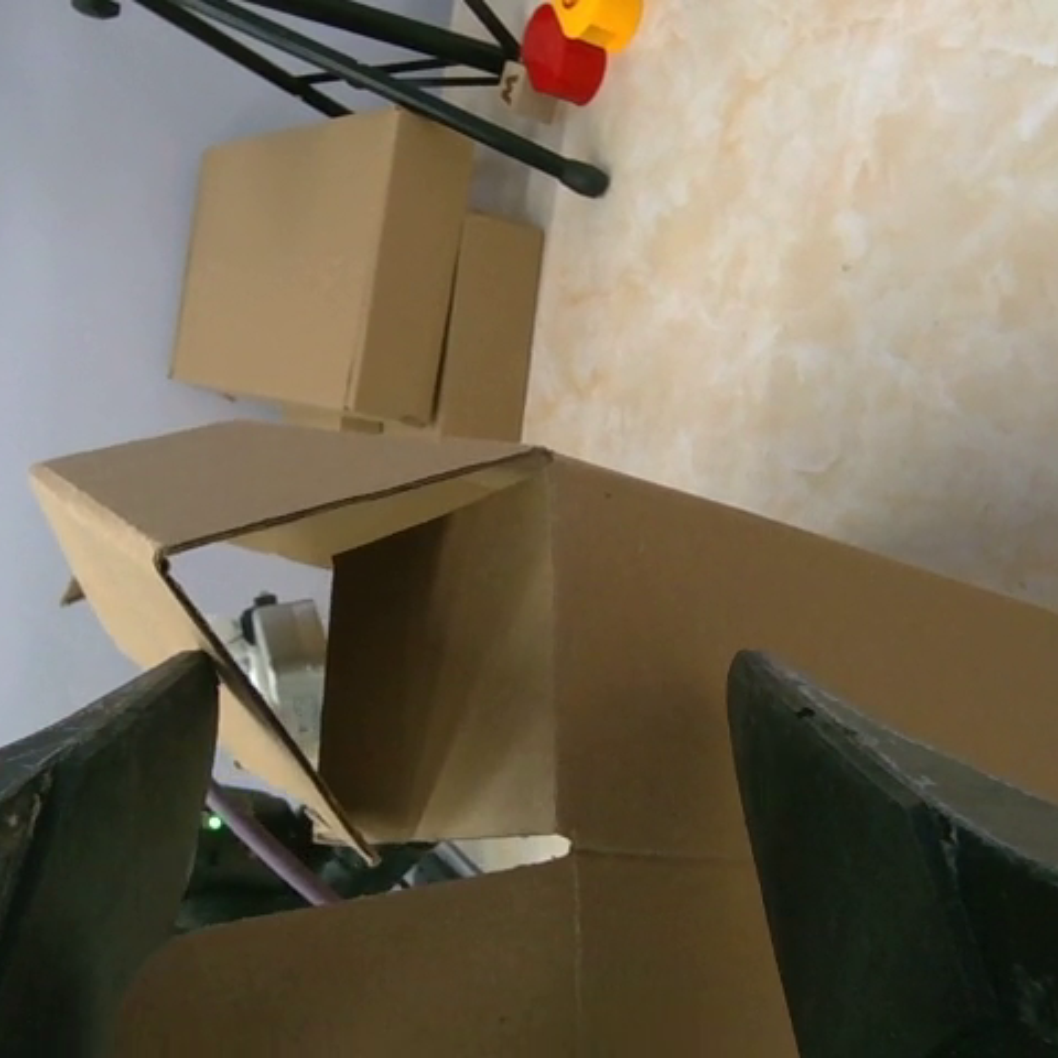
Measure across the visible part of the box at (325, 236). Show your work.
Physical span ≈ 18.3 cm
Endpoints: (299, 403), (344, 118)
Apparent span = √((344 - 299)² + (403 - 118)²) = 289 px
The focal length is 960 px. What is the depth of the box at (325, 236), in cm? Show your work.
Distance = focal length × physical span / apparent span = 960 × 18.3 / 289 = 60.8 cm
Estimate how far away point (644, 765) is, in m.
0.147
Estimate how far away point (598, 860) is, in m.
0.137
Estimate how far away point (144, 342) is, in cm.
75.9
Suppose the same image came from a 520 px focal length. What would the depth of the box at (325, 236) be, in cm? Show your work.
Distance = focal length × physical span / apparent span = 520 × 18.3 / 289 = 32.9 cm
